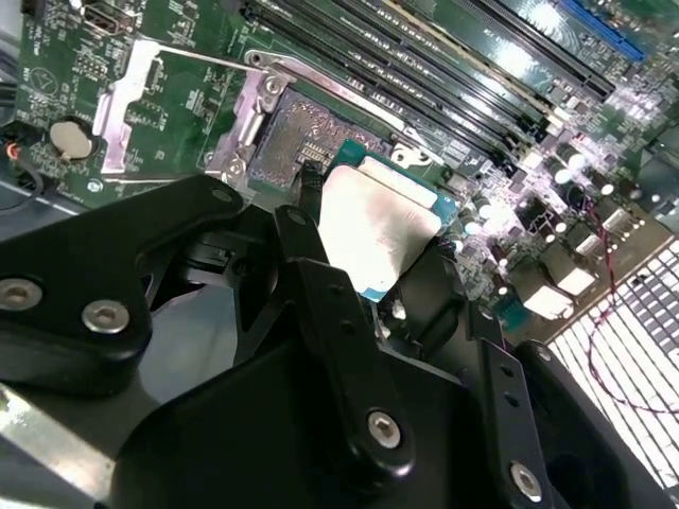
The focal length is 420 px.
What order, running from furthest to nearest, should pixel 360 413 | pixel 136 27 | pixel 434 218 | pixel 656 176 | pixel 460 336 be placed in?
pixel 656 176 → pixel 136 27 → pixel 434 218 → pixel 460 336 → pixel 360 413

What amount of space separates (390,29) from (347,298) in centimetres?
14.3

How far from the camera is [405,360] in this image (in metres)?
0.090

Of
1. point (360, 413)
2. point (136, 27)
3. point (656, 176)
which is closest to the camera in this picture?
point (360, 413)

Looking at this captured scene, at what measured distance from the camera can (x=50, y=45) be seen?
0.620 ft

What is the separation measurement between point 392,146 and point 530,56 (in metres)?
0.072

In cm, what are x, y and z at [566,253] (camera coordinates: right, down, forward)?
(12.6, 0.1, 23.2)

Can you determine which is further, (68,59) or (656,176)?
(656,176)

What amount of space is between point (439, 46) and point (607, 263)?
0.451ft

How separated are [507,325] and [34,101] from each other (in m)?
0.293

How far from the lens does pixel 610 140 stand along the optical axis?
20.9 cm

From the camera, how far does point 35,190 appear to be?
0.217 metres

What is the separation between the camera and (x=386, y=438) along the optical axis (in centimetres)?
6.0

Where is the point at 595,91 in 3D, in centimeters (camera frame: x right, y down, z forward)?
(11.5, -7.2, 18.5)

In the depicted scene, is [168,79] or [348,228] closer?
[348,228]

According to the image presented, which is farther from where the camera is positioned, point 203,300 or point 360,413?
point 203,300

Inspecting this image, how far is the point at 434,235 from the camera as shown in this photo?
5.88 inches

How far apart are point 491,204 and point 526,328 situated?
85mm

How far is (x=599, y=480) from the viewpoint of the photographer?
0.269 ft

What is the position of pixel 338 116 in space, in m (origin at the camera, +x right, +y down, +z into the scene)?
(0.001, -0.066, 0.203)

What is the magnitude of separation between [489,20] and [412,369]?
0.159 metres

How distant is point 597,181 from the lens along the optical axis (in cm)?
21.7

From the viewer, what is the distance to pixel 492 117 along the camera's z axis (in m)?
0.201
